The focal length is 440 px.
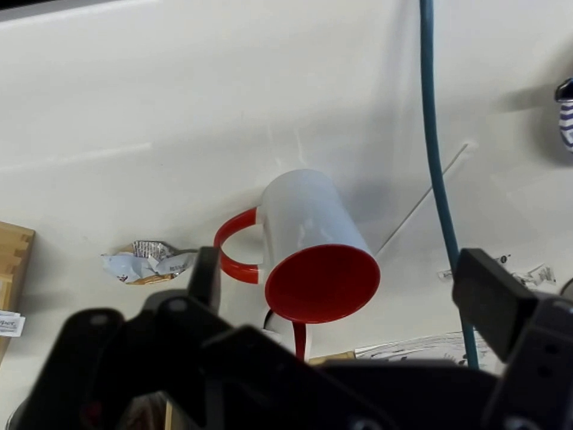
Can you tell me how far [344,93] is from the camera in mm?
366

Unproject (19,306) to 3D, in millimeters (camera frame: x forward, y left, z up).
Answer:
(466, 296, -101)

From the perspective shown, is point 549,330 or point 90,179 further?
point 90,179

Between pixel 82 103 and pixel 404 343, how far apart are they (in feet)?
1.550

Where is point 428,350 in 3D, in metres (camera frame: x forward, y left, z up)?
(0.589, -0.185, -0.178)

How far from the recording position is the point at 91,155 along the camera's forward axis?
0.367 metres

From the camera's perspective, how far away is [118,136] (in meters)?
0.360

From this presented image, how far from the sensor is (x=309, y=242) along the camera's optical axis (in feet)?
1.045

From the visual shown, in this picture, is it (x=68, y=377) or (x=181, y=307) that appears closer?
(x=68, y=377)

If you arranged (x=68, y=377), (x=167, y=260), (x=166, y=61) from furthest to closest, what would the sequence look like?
1. (x=167, y=260)
2. (x=166, y=61)
3. (x=68, y=377)

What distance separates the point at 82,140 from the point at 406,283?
37.8 cm

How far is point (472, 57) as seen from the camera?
14.26 inches

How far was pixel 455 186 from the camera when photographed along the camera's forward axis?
0.438m

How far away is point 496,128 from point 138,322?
0.383 metres

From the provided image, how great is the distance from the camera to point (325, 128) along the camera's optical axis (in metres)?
0.383

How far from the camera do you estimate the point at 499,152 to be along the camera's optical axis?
0.421m

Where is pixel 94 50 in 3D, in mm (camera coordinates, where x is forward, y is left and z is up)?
(315, 143, 122)

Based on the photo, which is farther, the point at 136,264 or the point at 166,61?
the point at 136,264

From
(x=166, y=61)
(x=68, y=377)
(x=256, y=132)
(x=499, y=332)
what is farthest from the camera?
(x=256, y=132)

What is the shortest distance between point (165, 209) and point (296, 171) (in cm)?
13.0

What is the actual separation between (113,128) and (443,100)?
279 millimetres

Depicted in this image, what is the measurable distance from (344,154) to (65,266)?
0.995 ft

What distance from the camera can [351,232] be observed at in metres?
0.340
